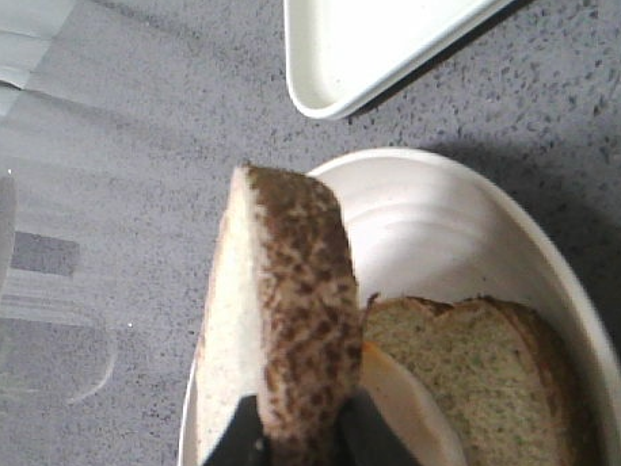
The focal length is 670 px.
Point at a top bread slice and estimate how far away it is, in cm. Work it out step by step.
Location: (492, 363)
Opposite edges: (467, 460), (582, 390)
Size in the image = sqrt((582 - 467)^2 + (460 - 390)^2) = 135 px
Real size ≈ 3.3 cm
Depth = focal length * real size / size in the image = 670 * 3.3 / 135 = 16.4 cm
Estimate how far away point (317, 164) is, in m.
0.28
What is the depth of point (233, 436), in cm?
9.6
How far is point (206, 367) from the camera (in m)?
0.17
